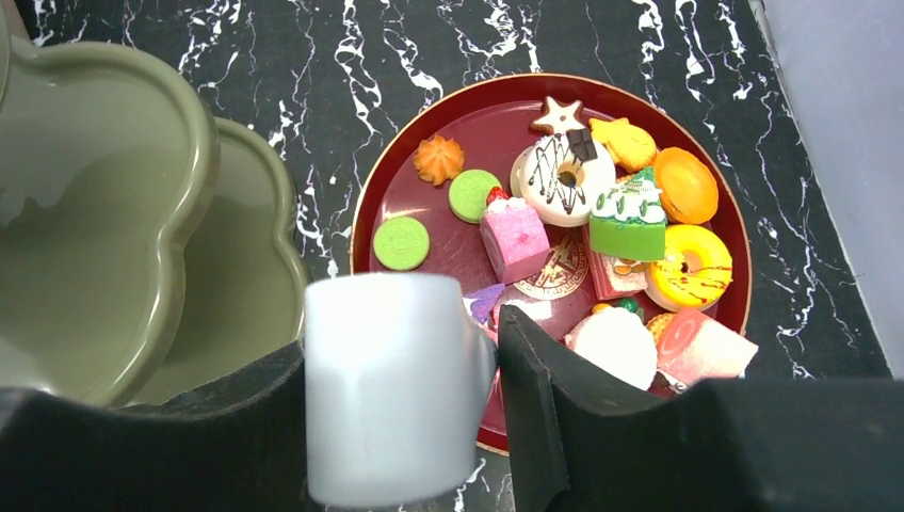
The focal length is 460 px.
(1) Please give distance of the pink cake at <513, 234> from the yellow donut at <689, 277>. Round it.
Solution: 14 cm.
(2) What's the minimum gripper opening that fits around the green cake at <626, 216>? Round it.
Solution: 4 cm.
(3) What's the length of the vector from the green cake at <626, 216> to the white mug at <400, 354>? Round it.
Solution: 24 cm.
